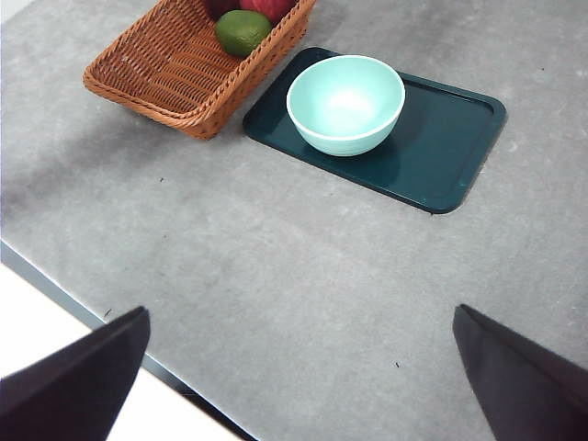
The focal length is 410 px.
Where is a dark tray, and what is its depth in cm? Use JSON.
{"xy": [441, 148], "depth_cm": 44.2}
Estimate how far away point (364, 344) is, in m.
0.354
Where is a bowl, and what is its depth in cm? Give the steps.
Position in the image: (346, 103)
Edge pixels: (300, 134), (395, 71)
Span in the image = √((395 − 300)² + (134 − 71)²) = 114 px
Real span ≈ 12.2 cm
Distance from the camera = focal length × real span / span in the image = 410 × 12.2 / 114 = 43.9 cm
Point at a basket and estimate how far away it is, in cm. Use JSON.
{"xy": [175, 69], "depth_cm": 55.6}
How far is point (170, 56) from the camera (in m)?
0.567
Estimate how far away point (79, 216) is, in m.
0.466
